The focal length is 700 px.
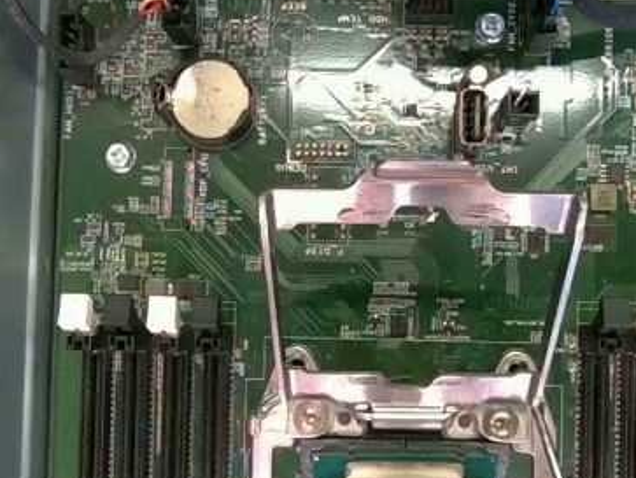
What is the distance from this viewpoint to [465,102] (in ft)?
0.553

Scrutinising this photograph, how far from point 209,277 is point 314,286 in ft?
0.088

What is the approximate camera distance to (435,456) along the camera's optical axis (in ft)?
0.538

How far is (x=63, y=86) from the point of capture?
0.187m

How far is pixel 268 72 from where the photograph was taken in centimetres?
18.4

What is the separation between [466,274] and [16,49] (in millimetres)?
121

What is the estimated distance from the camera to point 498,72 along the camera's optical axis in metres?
0.180

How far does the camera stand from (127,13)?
0.615 feet

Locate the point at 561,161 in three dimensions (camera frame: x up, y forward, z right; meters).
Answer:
(0.020, 0.176, 0.062)

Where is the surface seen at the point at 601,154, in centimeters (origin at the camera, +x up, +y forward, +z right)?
(2.2, 17.5, 7.3)

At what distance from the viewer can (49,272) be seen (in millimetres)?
180

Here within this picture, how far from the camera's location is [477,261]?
17.5 cm

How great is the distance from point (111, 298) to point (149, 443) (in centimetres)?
3.9

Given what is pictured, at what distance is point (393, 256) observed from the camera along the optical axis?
0.578 ft

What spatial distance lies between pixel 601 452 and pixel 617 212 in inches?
2.38

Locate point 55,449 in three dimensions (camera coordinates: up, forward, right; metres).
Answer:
(-0.053, 0.174, -0.066)

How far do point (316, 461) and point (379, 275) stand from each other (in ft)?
0.159
